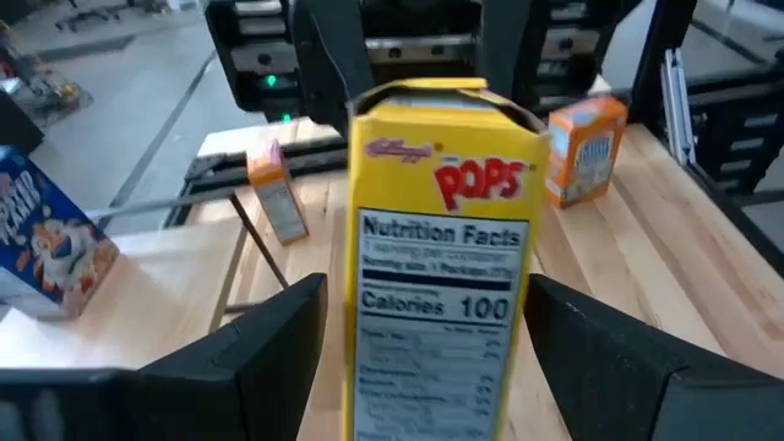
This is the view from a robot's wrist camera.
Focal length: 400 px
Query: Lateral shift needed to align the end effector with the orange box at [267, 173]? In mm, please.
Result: 163 mm to the left.
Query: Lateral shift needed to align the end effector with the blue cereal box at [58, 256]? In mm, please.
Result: 277 mm to the left.
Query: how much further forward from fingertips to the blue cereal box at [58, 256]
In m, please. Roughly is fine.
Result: 0.19 m.
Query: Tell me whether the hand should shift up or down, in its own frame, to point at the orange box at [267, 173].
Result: Down.
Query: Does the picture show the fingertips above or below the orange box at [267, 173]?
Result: Below.
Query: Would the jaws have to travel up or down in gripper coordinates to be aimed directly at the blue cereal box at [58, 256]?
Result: Down.
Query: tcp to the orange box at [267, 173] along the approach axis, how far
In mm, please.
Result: 368 mm.
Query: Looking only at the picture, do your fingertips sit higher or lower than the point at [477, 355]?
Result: Higher.
